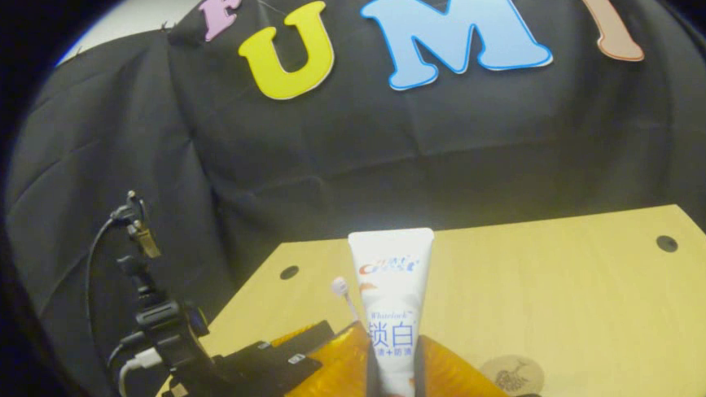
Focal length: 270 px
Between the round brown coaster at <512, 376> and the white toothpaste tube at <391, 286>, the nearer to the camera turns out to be the white toothpaste tube.
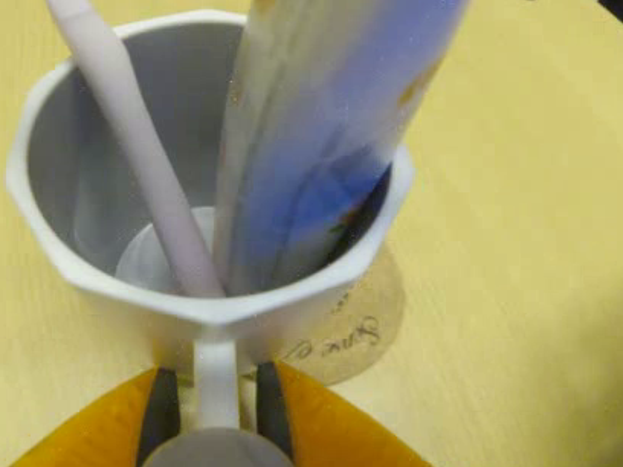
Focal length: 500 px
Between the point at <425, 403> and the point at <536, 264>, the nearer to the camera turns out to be the point at <425, 403>.
